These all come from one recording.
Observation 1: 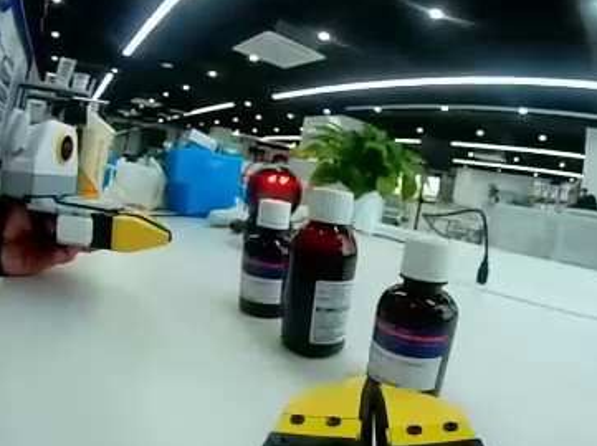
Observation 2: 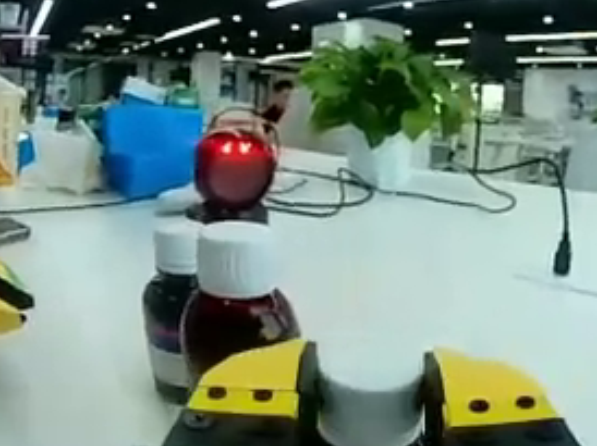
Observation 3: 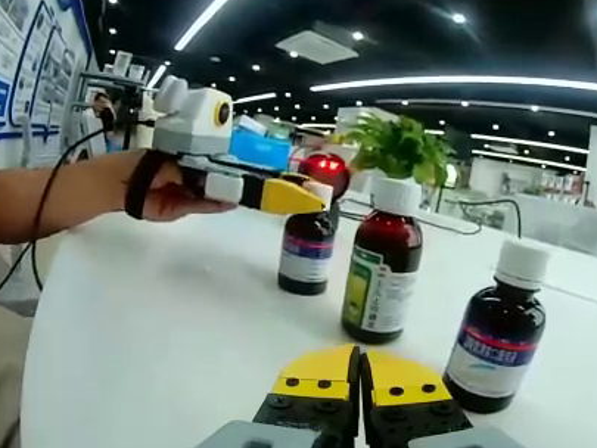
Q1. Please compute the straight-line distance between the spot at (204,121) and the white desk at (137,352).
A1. Roughly 20.5 cm.

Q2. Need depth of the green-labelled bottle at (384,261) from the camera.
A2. I'd estimate 19.4 cm.

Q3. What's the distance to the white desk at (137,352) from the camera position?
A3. 16.0 cm, roughly.

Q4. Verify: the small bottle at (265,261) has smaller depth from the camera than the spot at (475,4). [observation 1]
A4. Yep

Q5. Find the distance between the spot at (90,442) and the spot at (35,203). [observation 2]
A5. Around 56.7 cm.

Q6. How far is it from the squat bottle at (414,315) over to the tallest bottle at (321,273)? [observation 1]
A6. Close to 7.5 cm.

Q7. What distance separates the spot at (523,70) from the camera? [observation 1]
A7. It's roughly 314.0 cm from the lens.

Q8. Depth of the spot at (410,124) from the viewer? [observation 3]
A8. The spot at (410,124) sits about 85.9 cm away.

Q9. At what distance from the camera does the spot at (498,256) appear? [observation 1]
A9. About 79.7 cm.

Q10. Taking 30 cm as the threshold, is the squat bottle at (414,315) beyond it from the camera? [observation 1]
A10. Nope

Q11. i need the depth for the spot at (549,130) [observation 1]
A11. It's about 406.5 cm away.

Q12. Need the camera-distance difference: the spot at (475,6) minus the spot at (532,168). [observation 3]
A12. Looks like -170.0 cm.

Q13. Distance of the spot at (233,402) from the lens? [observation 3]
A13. The spot at (233,402) sits about 13.8 cm away.

